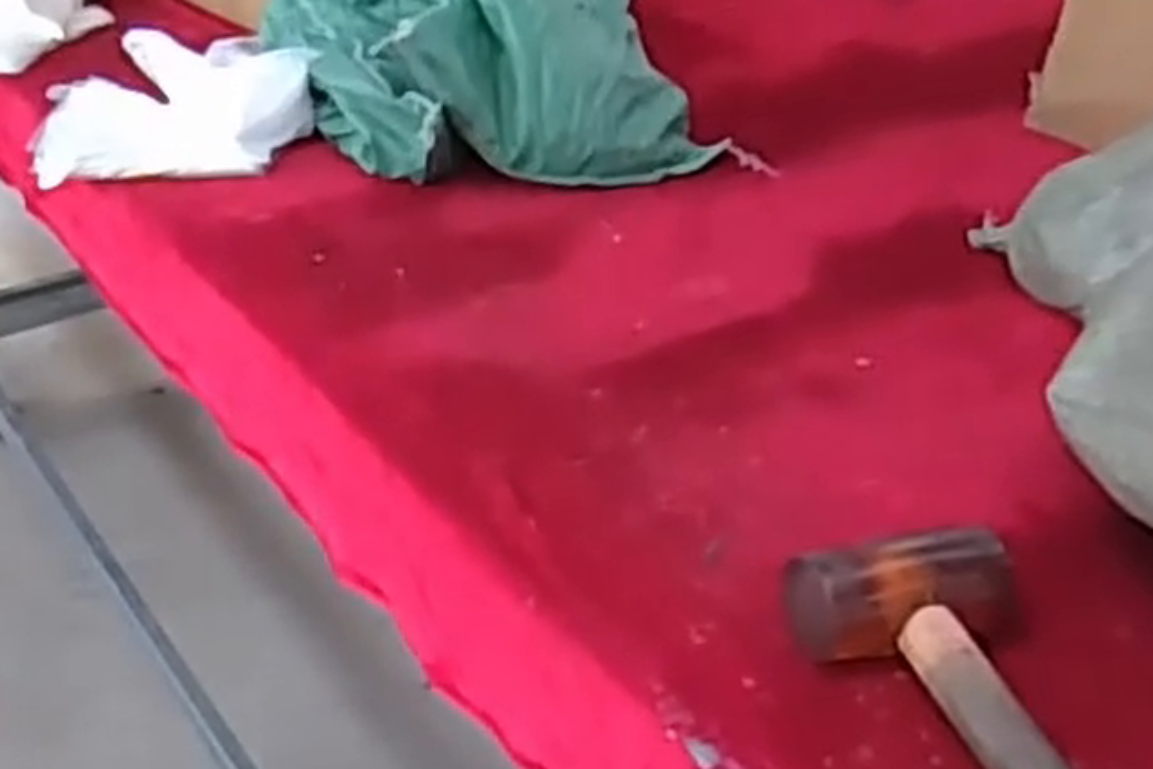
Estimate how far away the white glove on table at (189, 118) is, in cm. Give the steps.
Edge pixels: (40, 124), (315, 105)
Physical size ≈ 23.8 cm
Apparent size = √((315 - 40)² + (124 - 105)²) = 276 px
Focal length ≈ 1420 px
Distance from the camera = focal length × physical size / apparent size = 1420 × 23.8 / 276 = 122.4 cm
